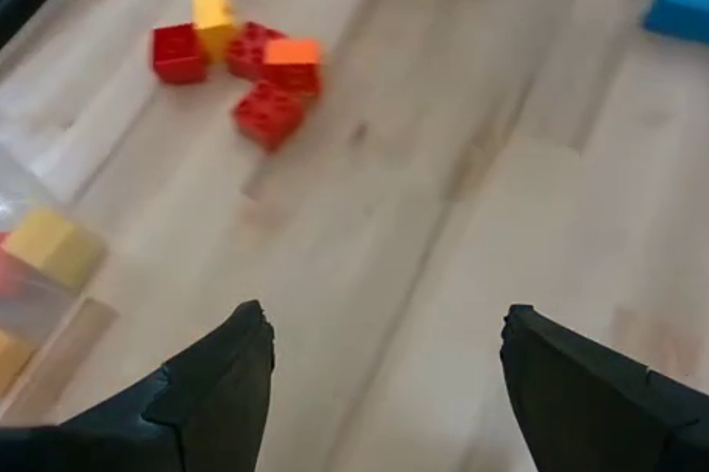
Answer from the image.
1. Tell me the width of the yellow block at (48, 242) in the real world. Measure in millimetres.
~31 mm
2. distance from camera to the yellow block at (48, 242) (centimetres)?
~26.7 cm
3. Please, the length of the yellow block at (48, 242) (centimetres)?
~4.7 cm
